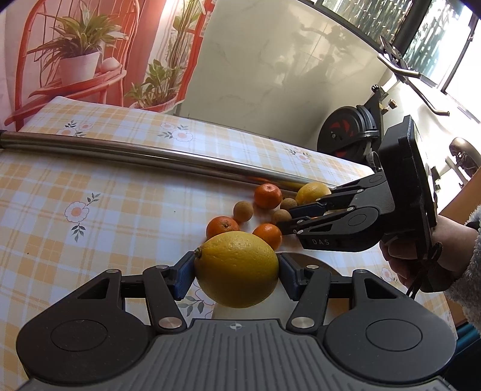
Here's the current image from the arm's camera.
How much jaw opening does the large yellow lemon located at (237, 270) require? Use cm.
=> 5.0 cm.
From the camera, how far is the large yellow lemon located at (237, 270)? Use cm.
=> 12.0 cm.
